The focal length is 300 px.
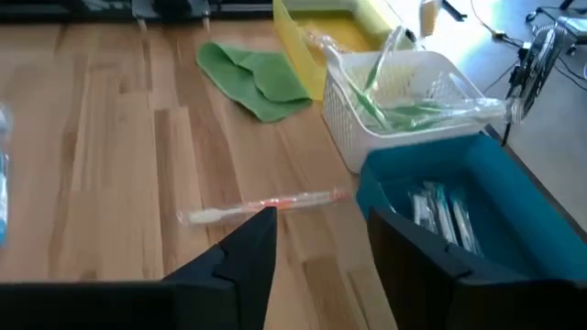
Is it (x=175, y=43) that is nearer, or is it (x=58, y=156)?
(x=58, y=156)

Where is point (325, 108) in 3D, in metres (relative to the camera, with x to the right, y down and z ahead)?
(0.037, -0.079, 0.422)

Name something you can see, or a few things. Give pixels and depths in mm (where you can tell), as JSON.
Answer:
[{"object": "blue bin", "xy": [514, 266]}, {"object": "white basket", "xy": [367, 137], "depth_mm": 322}, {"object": "green cloth", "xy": [257, 78], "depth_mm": 455}, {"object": "pink-red toothbrush", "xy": [284, 203], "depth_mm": 347}]

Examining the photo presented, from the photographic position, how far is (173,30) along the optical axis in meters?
0.513

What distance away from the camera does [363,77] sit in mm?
406

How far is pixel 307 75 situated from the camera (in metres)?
0.445

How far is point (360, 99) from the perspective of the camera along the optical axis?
1.253ft

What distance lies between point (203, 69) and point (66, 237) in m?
0.292

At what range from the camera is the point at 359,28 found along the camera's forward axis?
599mm

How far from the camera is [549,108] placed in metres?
2.039

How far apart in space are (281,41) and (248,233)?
51.9 centimetres

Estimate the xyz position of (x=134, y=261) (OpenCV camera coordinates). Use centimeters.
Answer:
(-16.0, 9.4, 28.5)

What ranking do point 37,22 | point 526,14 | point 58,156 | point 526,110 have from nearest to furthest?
point 58,156
point 37,22
point 526,110
point 526,14

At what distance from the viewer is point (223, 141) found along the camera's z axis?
1.272 feet

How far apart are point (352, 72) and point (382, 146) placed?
0.383 ft

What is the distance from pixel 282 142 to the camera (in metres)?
0.401

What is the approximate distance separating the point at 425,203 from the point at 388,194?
0.145ft
